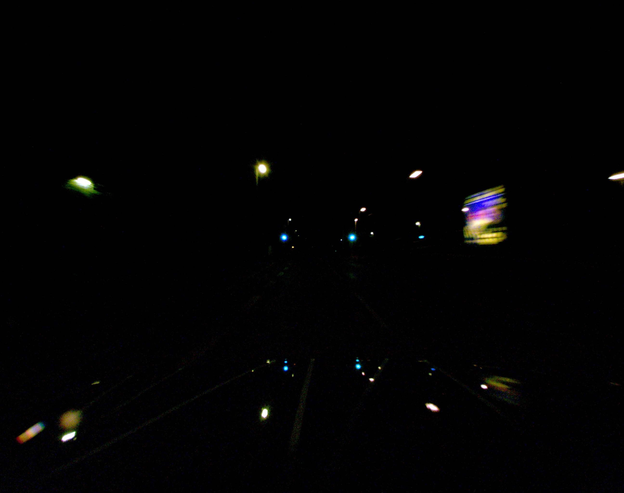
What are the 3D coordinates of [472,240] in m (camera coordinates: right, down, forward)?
(4.87, -0.27, 6.67)

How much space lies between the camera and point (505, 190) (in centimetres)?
555

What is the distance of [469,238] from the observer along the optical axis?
6842 mm

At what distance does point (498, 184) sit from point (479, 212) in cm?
94

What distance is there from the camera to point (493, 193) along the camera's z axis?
5.90 metres

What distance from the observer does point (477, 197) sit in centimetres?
648

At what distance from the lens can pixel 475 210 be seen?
6.51 m

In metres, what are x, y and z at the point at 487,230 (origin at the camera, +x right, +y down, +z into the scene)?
(4.86, -0.52, 6.11)

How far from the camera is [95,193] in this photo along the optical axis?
17056 mm

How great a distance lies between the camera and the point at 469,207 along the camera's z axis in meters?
6.78

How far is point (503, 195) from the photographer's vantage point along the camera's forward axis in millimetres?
5559

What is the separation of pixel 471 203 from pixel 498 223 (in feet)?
4.15

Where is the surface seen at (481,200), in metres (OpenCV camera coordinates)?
(4.84, -1.41, 6.32)

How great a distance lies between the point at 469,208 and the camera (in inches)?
269

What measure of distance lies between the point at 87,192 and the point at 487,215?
80.0 ft
